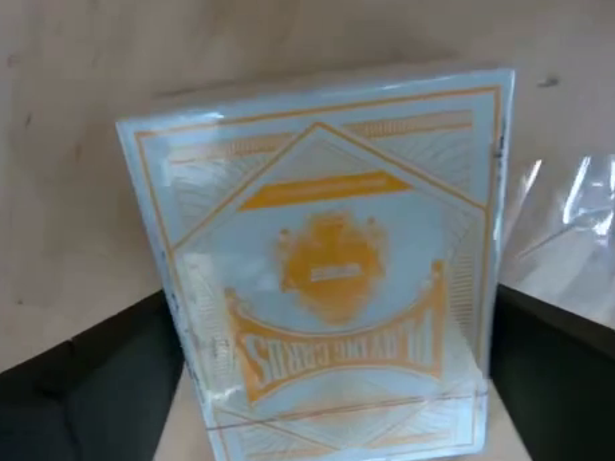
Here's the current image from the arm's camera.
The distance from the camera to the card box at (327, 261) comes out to 0.083 m.
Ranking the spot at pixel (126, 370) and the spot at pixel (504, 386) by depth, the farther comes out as the spot at pixel (504, 386).
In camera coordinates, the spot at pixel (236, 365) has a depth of 0.091 m.
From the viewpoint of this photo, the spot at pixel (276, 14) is 0.088 m away.
